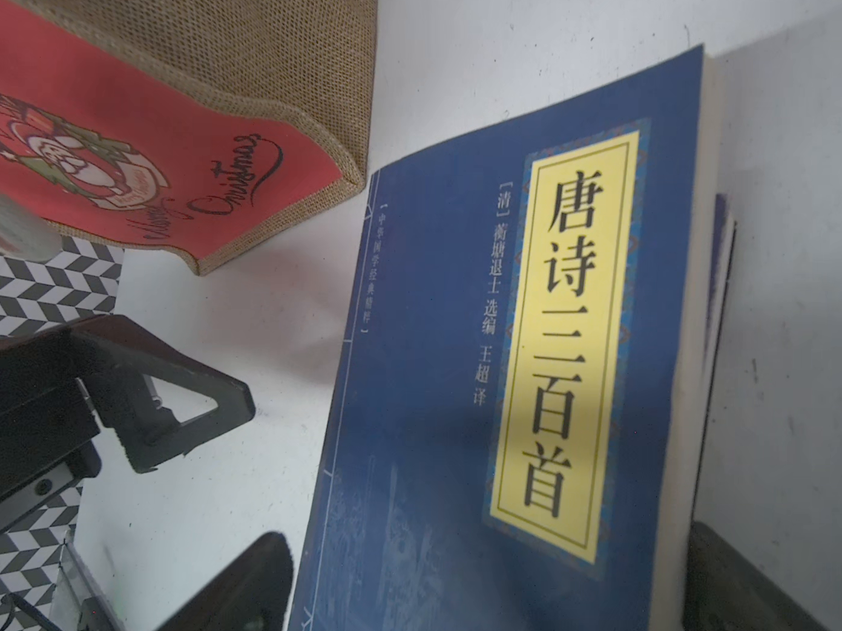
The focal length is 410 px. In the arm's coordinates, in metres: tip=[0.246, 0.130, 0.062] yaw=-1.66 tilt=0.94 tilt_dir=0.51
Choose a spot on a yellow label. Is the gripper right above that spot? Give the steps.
Yellow label: pixel (568, 311)
Spot straight below the gripper: (467, 545)
Error right in the picture ≈ 0.031 m
Error up in the picture ≈ 0.050 m
Picture right, in the arm's axes = (cos(yaw), sin(yaw)) = (cos(-1.66), sin(-1.66)) = (-0.089, -0.996)
Picture up, in the arm's axes = (-sin(yaw), cos(yaw)) = (0.996, -0.089)
Move = error right × picture right + error up × picture up = 0.031 × (-0.089, -0.996) + 0.050 × (0.996, -0.089) = (0.047, -0.035) m
New position = tip + move = (0.246, 0.130) + (0.047, -0.035) = (0.293, 0.095) m
Distance to move = √(0.047² + (-0.035)²) = 0.059 m
Lined up (within 0.02 m)? 0.059 ≥ 0.02, so no
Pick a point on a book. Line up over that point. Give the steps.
Book: pixel (495, 545)
Spot straight below the gripper: (467, 545)
Error right in the picture ≈ 0.009 m
Error up in the picture ≈ 0.001 m
Picture right, in the arm's axes = (cos(yaw), sin(yaw)) = (cos(-1.66), sin(-1.66)) = (-0.089, -0.996)
Picture up, in the arm's axes = (-sin(yaw), cos(yaw)) = (0.996, -0.089)
Move = error right × picture right + error up × picture up = 0.009 × (-0.089, -0.996) + 0.001 × (0.996, -0.089) = (0.000, -0.009) m
New position = tip + move = (0.246, 0.130) + (0.000, -0.009) = (0.246, 0.121) m
Distance to move = √(0.000² + (-0.009)²) = 0.009 m
Lined up already (within 0.02 m)? 0.009 < 0.02, so yes
